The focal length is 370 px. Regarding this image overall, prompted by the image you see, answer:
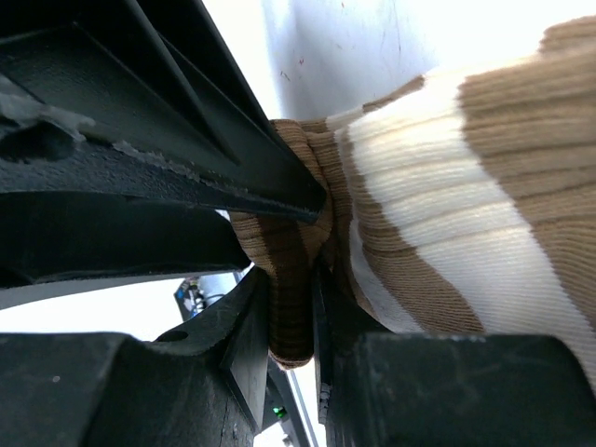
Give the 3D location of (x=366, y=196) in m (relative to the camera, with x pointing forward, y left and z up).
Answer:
(0.098, -0.016, 0.007)

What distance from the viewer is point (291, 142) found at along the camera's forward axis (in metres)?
0.116

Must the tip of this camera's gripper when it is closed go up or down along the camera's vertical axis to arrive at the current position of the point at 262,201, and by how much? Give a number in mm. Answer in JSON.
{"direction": "up", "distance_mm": 24}

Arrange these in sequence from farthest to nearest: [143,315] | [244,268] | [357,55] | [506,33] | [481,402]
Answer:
[143,315]
[244,268]
[357,55]
[506,33]
[481,402]

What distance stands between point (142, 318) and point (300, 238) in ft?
3.024

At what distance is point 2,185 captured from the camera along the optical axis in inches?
2.37

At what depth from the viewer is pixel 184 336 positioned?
0.074 metres

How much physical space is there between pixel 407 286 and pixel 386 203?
0.082 feet

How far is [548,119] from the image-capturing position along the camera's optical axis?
0.198 ft

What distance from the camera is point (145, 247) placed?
4.47 inches

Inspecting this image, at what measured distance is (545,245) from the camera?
69 mm

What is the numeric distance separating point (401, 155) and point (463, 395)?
6.1 cm

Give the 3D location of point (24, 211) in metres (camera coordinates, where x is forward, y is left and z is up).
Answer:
(0.095, 0.074, 0.003)

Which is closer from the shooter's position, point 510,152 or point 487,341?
point 487,341

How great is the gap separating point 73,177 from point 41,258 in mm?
42

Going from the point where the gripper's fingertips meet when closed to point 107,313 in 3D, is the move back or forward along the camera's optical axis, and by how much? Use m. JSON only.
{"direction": "forward", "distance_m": 0.760}

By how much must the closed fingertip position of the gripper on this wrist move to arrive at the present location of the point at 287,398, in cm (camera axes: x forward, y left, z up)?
(21.5, 1.3, -15.8)

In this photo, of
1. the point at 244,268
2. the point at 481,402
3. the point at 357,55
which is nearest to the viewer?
the point at 481,402

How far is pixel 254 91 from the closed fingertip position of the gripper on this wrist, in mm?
79

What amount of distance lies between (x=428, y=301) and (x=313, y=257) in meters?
0.044

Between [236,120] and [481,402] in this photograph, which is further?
[236,120]

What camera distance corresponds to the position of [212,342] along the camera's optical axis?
2.72 inches

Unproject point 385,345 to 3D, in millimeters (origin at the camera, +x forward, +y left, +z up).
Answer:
(34, -7, -12)

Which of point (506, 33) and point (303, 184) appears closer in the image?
point (506, 33)

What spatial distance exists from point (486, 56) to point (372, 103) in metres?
0.034

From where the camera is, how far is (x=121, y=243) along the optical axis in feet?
0.357

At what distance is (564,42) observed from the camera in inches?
2.22
